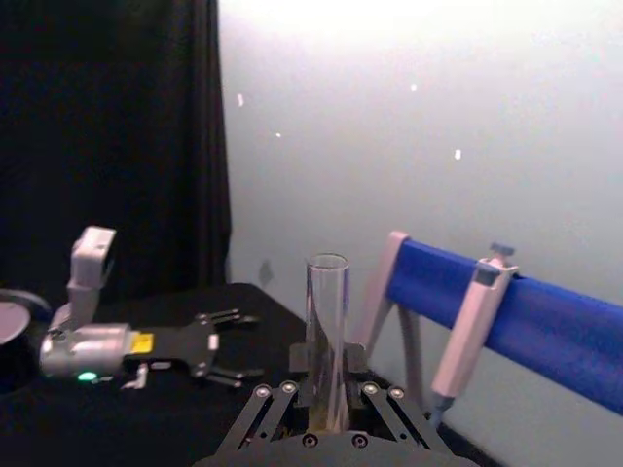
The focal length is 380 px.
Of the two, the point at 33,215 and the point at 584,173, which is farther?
the point at 33,215

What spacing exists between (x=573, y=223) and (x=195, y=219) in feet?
2.850

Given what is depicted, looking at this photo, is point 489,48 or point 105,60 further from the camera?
point 105,60

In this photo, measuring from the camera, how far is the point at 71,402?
1.711ft

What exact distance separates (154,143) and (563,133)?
2.830 feet

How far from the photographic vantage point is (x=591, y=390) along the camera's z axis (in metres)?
0.264

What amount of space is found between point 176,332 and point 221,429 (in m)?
0.152

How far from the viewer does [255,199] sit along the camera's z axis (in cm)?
92.4

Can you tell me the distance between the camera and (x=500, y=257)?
31.3cm

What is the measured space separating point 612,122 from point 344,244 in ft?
1.359

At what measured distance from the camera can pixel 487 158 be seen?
17.29 inches

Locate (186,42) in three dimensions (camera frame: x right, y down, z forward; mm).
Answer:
(-304, -474, 942)

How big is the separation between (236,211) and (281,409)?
92.2 cm

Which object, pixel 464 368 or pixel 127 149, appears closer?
pixel 464 368

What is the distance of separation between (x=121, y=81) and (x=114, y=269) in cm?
44.9

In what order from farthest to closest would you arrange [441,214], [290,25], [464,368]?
[290,25] → [441,214] → [464,368]

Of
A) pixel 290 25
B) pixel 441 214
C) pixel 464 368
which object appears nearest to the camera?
pixel 464 368

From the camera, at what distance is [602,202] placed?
35.2cm

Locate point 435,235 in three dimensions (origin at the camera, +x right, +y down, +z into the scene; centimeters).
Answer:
(16.9, 0.3, 51.2)

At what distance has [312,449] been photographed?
0.317ft

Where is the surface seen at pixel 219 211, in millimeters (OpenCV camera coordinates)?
(-242, -60, 1033)

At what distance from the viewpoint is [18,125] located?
30.86 inches

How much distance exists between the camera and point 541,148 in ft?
1.279
